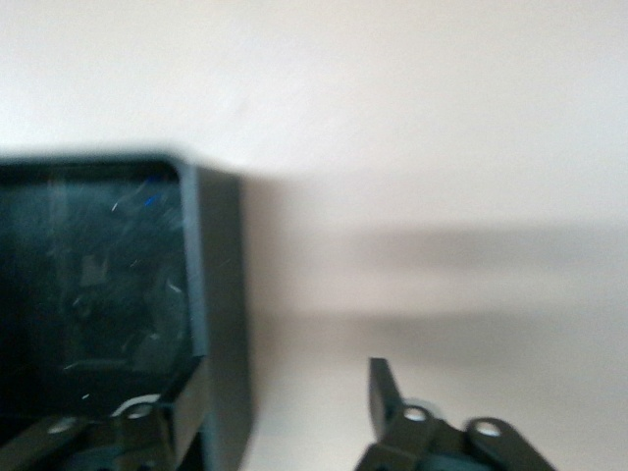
The range from the camera to the point at x=241, y=427 is 27.9cm.
The range from the camera to the point at x=476, y=300 is 27.8cm.
The range from the camera to the point at x=588, y=442 is 28.1cm.
The range from the camera to the point at x=451, y=82 is 25.9cm.
The range from the camera to the point at x=97, y=56 is 29.4cm.
The range from the camera to the point at x=22, y=28 is 29.9cm.
